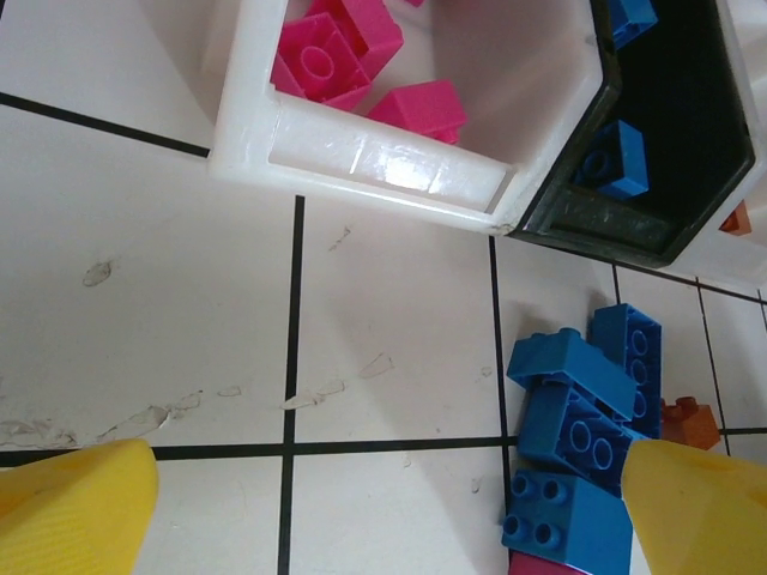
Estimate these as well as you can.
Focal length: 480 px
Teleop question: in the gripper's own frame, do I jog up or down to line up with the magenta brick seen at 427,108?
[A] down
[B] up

B

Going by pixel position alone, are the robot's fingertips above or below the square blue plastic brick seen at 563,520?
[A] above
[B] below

A

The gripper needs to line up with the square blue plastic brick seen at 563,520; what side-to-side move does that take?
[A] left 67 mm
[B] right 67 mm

B

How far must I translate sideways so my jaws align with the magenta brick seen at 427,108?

right 15 mm

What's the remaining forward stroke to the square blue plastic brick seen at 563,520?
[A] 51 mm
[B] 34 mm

A

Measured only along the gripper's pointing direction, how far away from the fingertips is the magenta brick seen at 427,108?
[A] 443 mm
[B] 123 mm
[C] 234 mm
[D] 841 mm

B

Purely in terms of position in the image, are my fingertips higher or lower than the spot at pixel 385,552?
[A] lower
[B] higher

B

